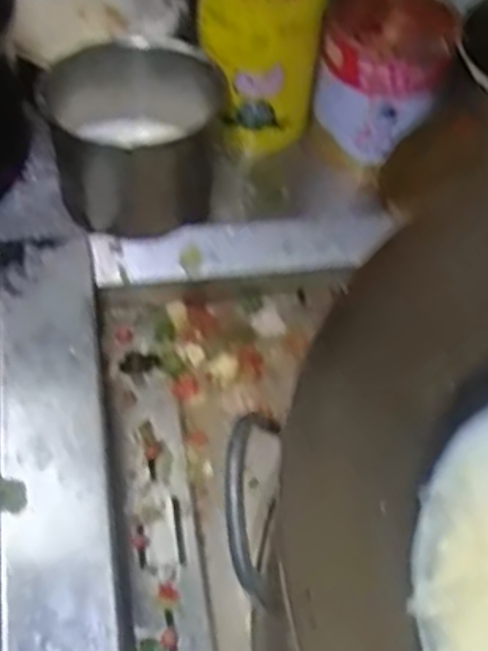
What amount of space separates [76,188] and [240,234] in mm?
130

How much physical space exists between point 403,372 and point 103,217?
0.276 metres

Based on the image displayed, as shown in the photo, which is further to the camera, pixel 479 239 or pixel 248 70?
pixel 248 70

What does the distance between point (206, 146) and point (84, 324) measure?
6.09 inches

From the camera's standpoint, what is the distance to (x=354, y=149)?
2.319 feet

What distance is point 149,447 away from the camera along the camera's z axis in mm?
634

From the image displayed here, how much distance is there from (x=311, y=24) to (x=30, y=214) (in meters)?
0.270

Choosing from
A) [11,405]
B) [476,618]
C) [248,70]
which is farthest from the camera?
[248,70]

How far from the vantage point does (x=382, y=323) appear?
20.08 inches

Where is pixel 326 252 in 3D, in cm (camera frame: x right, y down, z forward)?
(6.4, -5.8, 71.0)

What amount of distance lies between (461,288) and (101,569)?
0.275m

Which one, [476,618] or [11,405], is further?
[11,405]

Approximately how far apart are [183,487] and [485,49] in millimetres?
420

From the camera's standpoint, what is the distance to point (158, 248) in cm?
69.1

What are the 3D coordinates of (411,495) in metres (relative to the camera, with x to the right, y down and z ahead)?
(0.100, 0.102, 0.535)

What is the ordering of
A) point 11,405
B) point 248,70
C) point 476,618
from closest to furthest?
point 476,618 < point 11,405 < point 248,70

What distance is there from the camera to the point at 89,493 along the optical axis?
0.549m

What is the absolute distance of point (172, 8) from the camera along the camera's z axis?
783 millimetres

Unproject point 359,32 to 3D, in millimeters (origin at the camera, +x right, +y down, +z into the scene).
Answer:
(87, -224, 687)

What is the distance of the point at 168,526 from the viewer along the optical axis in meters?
0.608

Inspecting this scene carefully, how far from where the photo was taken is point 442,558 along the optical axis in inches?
20.61

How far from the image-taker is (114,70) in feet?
2.278
